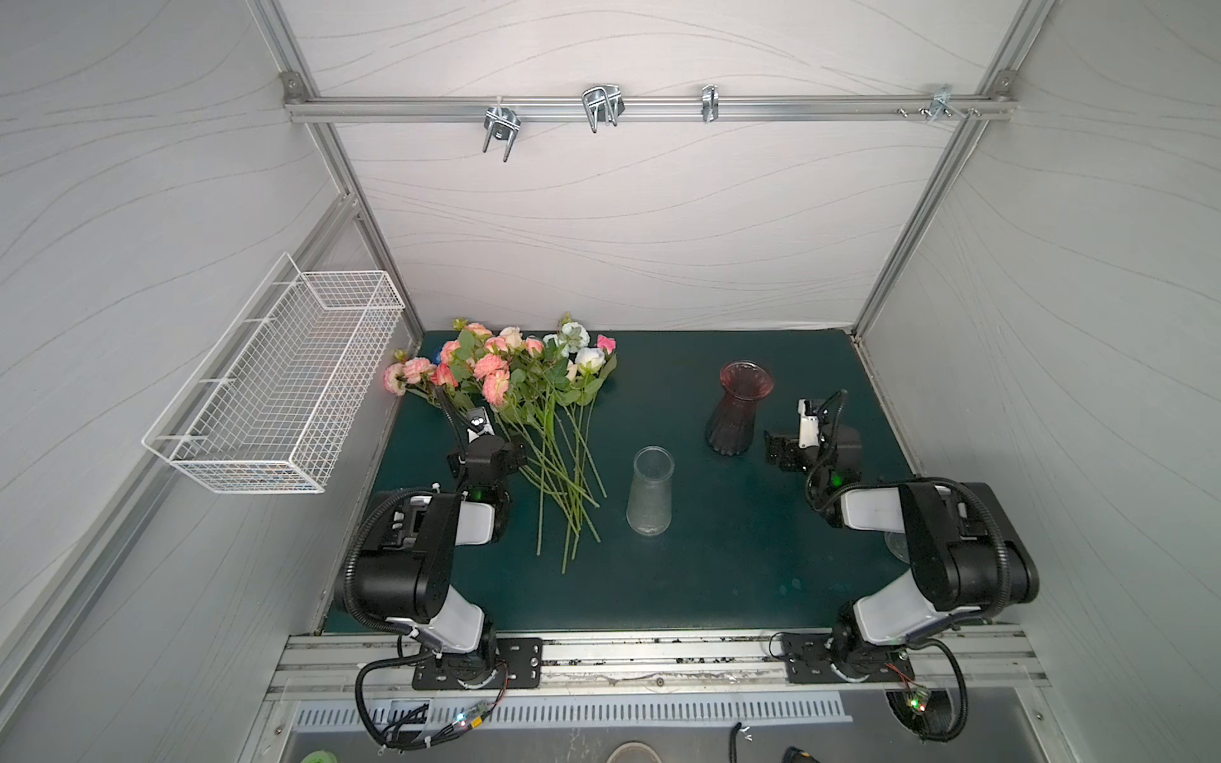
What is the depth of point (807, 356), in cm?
120.9
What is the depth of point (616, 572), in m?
0.850
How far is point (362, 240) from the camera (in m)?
1.024
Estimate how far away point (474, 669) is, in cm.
68.3
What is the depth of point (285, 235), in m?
0.783
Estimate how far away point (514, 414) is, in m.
1.000
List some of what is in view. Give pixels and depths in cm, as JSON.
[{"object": "red ribbed glass vase", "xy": [732, 435], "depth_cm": 95.0}]
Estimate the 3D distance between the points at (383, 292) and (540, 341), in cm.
42.1
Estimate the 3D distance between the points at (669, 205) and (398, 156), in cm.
55.1
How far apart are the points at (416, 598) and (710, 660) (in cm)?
53.2
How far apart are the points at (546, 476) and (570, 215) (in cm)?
55.7
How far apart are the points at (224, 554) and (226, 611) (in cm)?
8.2
